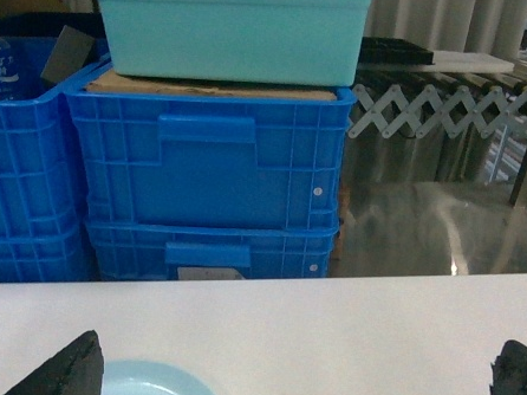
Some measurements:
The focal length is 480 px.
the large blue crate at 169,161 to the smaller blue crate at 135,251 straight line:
12.7 centimetres.
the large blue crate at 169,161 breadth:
15.3 centimetres.
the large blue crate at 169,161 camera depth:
53.0 centimetres.
